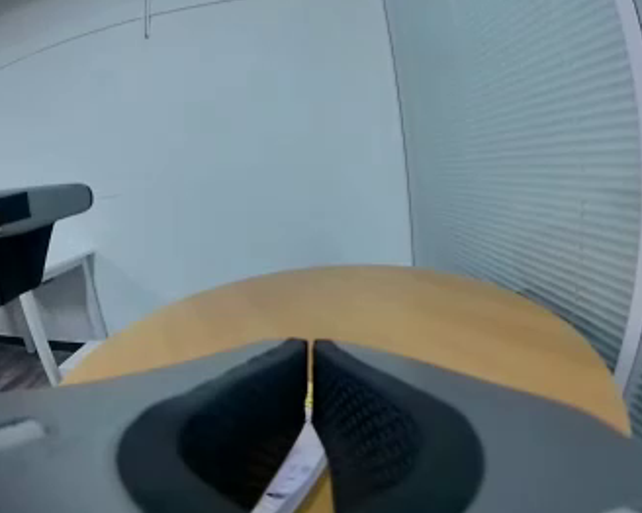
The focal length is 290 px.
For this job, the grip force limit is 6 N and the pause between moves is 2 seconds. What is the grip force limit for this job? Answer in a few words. 6 N
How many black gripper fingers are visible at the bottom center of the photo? Two fingers
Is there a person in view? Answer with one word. No
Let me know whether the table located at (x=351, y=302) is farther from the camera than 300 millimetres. Yes.
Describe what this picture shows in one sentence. A gripper with two dark fingers points over a round-edged wooden table, with a pale wall and window blinds behind it.
